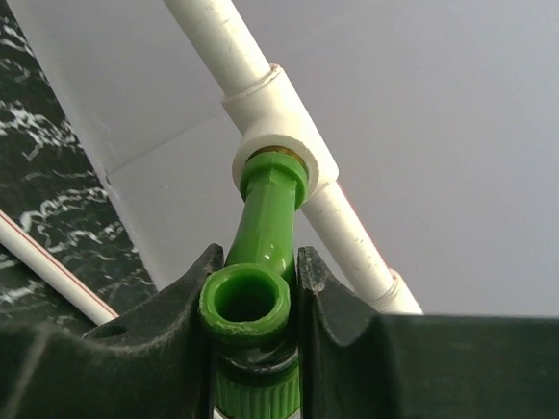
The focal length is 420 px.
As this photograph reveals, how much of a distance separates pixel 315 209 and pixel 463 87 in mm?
446

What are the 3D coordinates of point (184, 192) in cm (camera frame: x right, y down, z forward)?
(-15.2, -2.7, 67.0)

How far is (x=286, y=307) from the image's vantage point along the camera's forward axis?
0.102m

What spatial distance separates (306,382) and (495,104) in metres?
0.571

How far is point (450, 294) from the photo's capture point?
619 millimetres

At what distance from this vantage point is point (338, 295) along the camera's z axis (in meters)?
0.096

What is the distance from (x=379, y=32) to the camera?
1.869ft

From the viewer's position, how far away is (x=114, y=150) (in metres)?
0.682

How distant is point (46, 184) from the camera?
1.878ft

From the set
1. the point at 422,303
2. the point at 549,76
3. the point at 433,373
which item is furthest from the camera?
the point at 422,303

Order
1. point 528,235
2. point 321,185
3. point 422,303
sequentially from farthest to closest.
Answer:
point 422,303 → point 528,235 → point 321,185

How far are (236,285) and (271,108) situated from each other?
10.2cm

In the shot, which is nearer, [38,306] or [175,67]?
[38,306]

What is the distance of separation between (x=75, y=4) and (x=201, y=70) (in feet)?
0.773

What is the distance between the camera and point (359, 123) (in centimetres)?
59.9

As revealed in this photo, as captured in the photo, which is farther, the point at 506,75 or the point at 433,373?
the point at 506,75

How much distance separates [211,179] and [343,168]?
0.674 feet

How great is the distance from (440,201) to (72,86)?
60.4 cm

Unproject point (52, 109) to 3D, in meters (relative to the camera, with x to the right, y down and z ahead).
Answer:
(-0.355, -0.157, 0.649)

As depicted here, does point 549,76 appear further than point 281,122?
Yes

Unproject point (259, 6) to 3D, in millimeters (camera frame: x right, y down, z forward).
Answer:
(-29, -294, 597)

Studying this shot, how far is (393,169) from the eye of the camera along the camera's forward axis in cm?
60.2

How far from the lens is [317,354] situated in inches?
2.72
